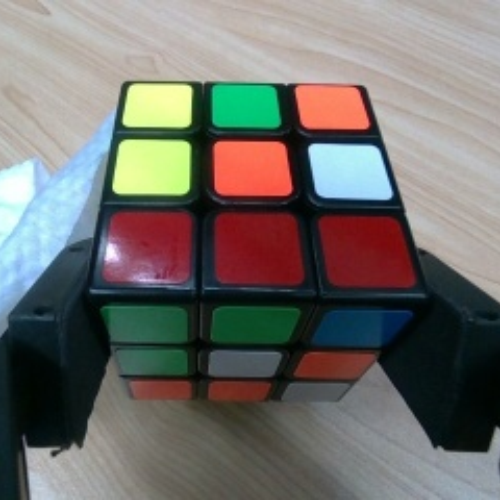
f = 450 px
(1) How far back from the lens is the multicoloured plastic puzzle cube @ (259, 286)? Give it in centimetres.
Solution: 6.5 cm
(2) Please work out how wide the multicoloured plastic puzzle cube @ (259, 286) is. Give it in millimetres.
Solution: 49 mm
